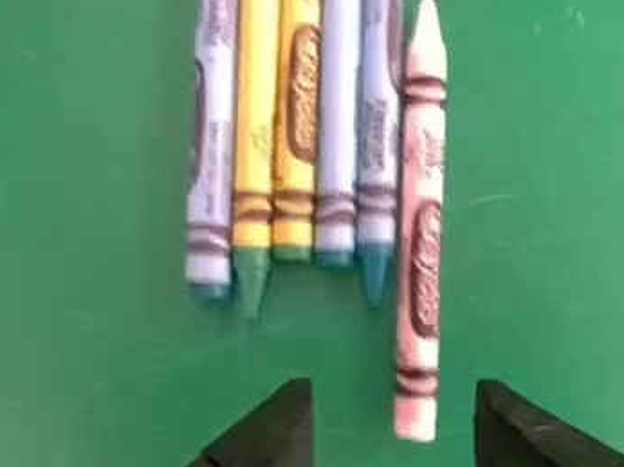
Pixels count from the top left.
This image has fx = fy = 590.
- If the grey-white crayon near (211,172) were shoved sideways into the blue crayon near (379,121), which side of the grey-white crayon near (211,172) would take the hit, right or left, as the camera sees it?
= right
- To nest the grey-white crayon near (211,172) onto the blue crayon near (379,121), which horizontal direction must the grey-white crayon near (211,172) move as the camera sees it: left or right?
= right
